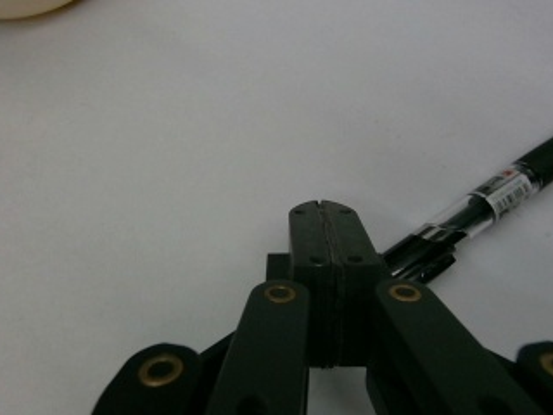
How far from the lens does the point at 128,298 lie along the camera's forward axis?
119 millimetres

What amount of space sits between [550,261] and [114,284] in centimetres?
13.5

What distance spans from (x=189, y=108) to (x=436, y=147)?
95 millimetres

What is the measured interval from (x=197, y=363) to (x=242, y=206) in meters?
0.08

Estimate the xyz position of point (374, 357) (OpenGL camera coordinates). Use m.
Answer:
(0.019, -0.029, -0.072)

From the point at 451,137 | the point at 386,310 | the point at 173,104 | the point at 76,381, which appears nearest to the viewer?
the point at 386,310

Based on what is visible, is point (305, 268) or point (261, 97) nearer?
point (305, 268)

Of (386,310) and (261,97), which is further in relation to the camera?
(261,97)

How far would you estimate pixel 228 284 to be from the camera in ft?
0.39

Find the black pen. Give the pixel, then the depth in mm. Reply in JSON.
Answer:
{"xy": [527, 168], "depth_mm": 115}

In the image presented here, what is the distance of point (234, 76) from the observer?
15.6 cm

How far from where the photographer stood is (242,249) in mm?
122

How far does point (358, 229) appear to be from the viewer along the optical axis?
3.42 inches

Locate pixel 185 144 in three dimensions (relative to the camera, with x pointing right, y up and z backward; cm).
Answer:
(-3.4, 2.4, -14.3)

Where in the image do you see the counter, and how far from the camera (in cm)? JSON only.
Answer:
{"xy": [139, 172], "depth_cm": 14.0}

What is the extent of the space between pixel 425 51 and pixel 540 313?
0.348ft

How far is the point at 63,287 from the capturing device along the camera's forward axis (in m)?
0.12

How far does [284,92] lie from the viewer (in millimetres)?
149

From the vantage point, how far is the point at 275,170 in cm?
13.4
